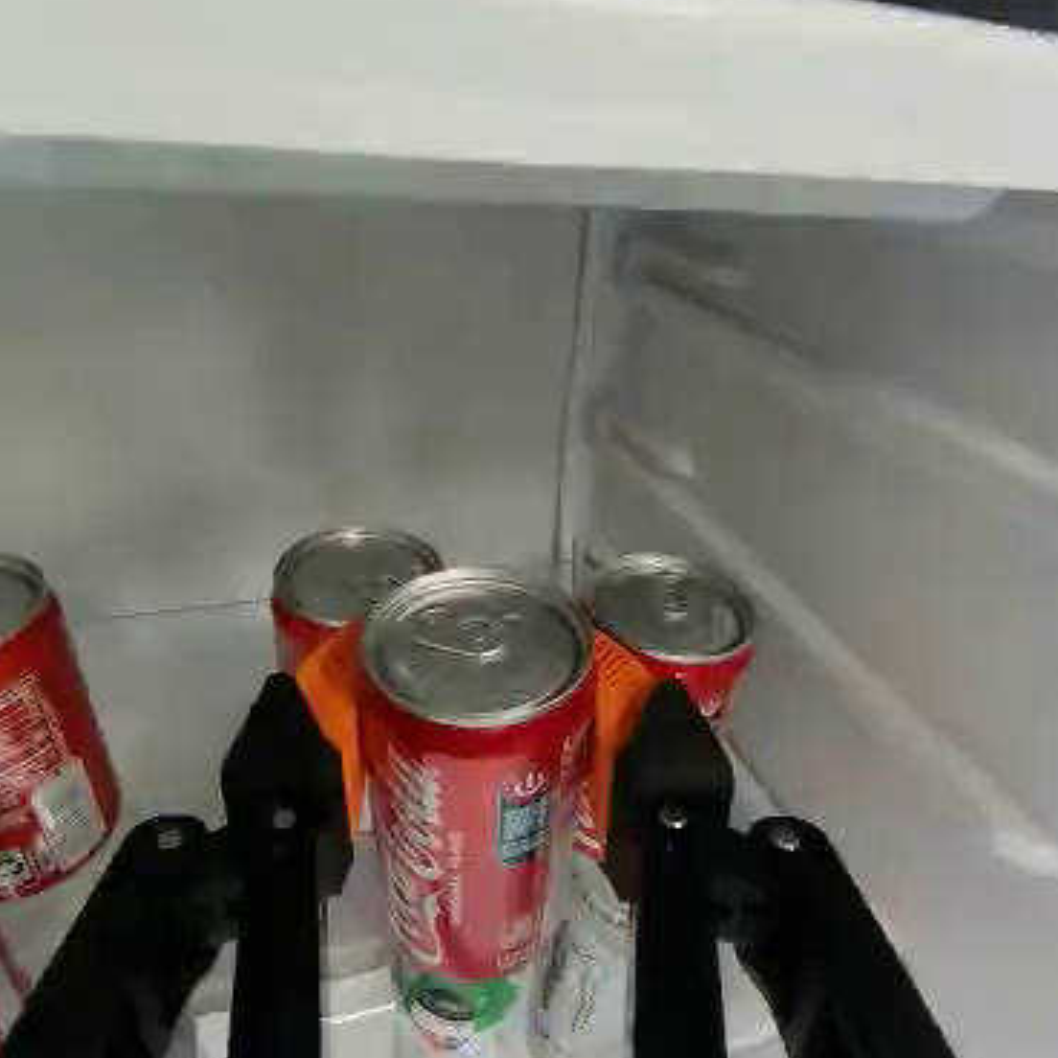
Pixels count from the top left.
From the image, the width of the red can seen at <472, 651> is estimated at 0.048 metres.
